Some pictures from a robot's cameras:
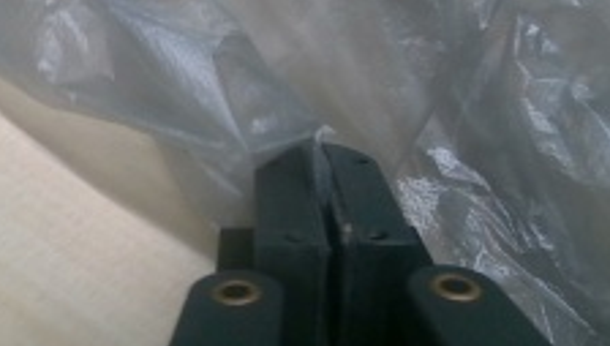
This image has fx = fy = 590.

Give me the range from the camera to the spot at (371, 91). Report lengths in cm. 11.2 centimeters.
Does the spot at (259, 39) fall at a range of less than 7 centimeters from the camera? No.
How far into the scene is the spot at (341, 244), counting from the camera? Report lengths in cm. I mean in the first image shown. 8.0 centimeters.
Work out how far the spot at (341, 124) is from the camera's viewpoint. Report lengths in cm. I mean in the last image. 10.9 centimeters.
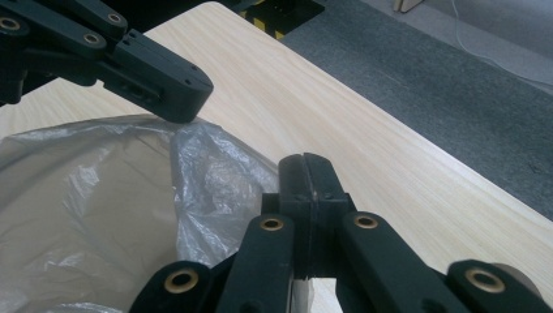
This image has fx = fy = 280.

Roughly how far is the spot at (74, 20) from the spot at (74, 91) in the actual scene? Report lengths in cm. 33.8 centimeters.
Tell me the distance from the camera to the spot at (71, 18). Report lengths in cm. 11.5 centimeters.
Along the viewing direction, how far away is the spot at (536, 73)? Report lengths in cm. 116.6 centimeters.
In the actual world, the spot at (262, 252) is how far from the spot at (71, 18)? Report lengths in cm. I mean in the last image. 12.5 centimeters.
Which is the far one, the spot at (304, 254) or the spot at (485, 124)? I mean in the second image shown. The spot at (485, 124).
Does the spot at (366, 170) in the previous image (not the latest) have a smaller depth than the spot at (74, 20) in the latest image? Yes.
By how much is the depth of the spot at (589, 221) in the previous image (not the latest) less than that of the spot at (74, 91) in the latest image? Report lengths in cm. 28.7 centimeters.
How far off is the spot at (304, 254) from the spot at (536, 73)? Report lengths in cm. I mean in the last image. 157.2 centimeters.
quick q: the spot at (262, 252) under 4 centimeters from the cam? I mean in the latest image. No.
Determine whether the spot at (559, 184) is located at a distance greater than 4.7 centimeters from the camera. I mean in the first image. Yes.
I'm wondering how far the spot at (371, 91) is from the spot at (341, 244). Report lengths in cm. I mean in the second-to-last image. 4.1 centimeters.
